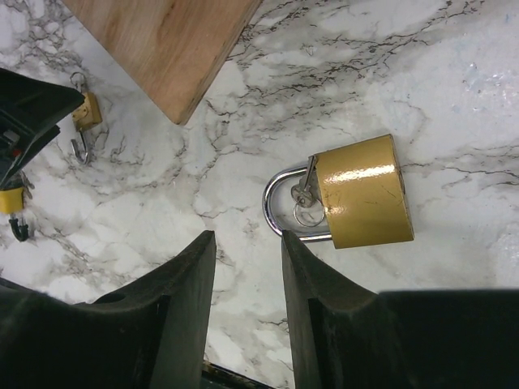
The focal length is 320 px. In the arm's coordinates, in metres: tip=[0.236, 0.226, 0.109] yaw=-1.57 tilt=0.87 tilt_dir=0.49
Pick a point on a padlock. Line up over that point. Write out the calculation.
Padlock: at (355, 180)
Where the gripper would land: (317, 208)
Error right in the picture ~ 0.031 m
Error up in the picture ~ 0.022 m
Picture right, in the arm's axes = (cos(yaw), sin(yaw)) = (cos(-1.57), sin(-1.57)) = (0.001, -1.000)
Picture up, in the arm's axes = (-sin(yaw), cos(yaw)) = (1.000, 0.001)
Move = error right * picture right + error up * picture up = 0.031 * (0.001, -1.000) + 0.022 * (1.000, 0.001) = (0.022, -0.031) m
Target = tip + move = (0.236, 0.226) + (0.022, -0.031) = (0.258, 0.195) m
Distance to move = sqrt(0.022**2 + (-0.031)**2) = 0.038 m
Already lined up (within 0.02 m)? 0.038 >= 0.02, so no
